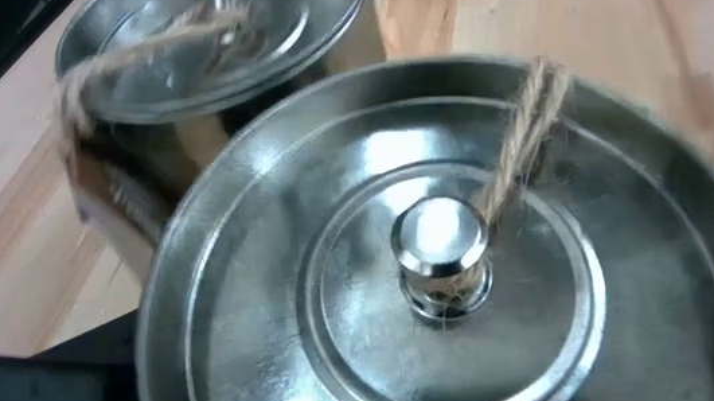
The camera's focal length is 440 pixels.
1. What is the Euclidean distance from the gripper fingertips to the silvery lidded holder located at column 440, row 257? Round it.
3 cm from the fingertips.
